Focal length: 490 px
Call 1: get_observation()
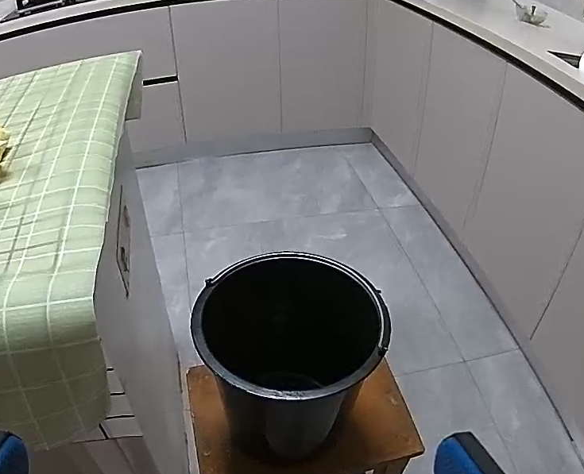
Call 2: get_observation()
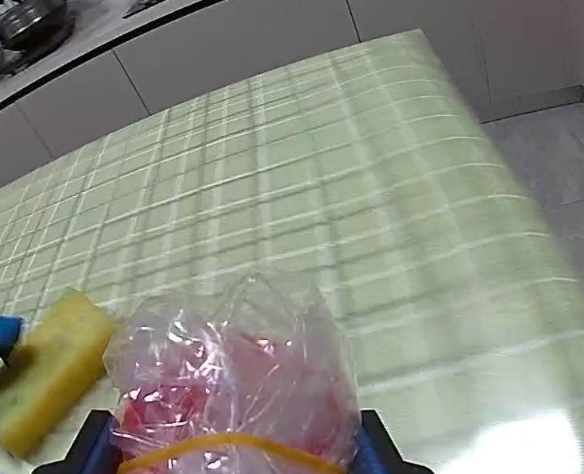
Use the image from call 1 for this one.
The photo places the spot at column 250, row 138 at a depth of 2.2 m.
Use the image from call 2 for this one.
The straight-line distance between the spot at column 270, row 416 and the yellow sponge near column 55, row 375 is 0.2 m.
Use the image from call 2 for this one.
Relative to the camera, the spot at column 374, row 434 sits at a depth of 0.1 m.
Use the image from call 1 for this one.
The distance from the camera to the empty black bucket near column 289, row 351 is 0.7 m.
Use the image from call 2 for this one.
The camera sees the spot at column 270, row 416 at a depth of 0.1 m.
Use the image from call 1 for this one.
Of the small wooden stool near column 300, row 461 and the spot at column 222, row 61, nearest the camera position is the small wooden stool near column 300, row 461.
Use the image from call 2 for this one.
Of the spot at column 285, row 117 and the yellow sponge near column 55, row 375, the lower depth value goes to the yellow sponge near column 55, row 375.
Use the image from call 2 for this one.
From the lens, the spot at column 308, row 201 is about 0.3 m away.
